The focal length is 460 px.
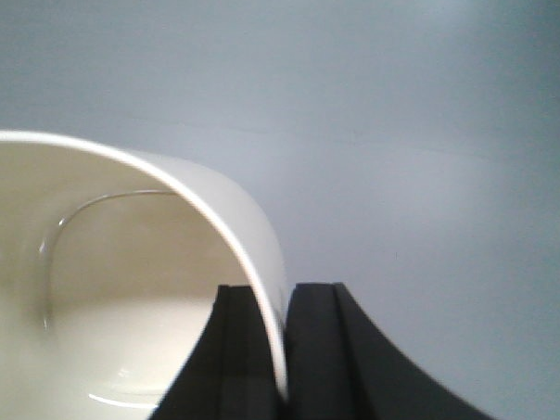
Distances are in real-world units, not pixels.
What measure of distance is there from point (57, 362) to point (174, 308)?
46 millimetres

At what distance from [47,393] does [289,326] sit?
11.6 cm

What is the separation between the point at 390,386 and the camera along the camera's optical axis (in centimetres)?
7.4

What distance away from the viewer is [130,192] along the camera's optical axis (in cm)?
15.6

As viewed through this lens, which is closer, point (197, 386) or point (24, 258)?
point (197, 386)

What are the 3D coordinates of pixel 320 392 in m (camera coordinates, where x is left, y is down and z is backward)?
(-0.007, 0.031, -0.079)

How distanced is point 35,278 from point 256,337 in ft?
0.364

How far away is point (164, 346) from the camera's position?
16.8cm

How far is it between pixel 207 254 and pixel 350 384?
0.311 feet

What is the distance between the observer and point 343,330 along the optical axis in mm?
94

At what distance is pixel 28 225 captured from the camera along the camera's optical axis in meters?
0.153

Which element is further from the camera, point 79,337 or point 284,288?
point 79,337

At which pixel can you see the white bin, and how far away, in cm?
[124, 292], 17.0 cm

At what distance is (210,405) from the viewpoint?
0.238ft

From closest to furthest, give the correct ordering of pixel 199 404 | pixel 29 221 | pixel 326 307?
pixel 199 404 < pixel 326 307 < pixel 29 221

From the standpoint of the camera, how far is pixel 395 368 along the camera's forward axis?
0.080m

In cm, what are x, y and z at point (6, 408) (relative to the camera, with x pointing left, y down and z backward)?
(9.0, 6.5, -15.4)

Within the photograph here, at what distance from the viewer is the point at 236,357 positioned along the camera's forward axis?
86 mm
